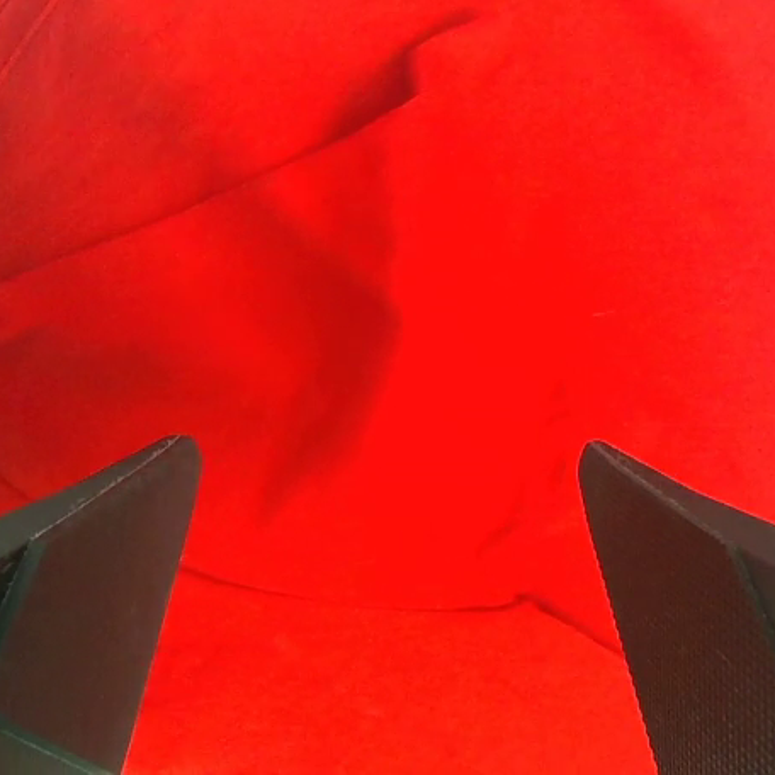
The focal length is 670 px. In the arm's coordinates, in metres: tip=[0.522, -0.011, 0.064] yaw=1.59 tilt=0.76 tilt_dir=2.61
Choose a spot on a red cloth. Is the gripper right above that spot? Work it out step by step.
Red cloth: pixel (396, 231)
Where the gripper would land: (314, 401)
Offset right in the image ≈ 0.023 m
Offset up in the image ≈ 0.048 m
Image right, in the arm's axes = (cos(yaw), sin(yaw)) = (cos(1.59), sin(1.59)) = (-0.019, 1.000)
Image up, in the arm's axes = (-sin(yaw), cos(yaw)) = (-1.000, -0.019)
Move = offset right × image right + offset up × image up = 0.023 × (-0.019, 1.000) + 0.048 × (-1.000, -0.019) = (-0.048, 0.022) m
Goal = tip + move = (0.522, -0.011) + (-0.048, 0.022) = (0.474, 0.011) m
Length of the move = √((-0.048)² + 0.022²) = 0.053 m
Lined up (within 0.02 m)? 0.053 ≥ 0.02, so no
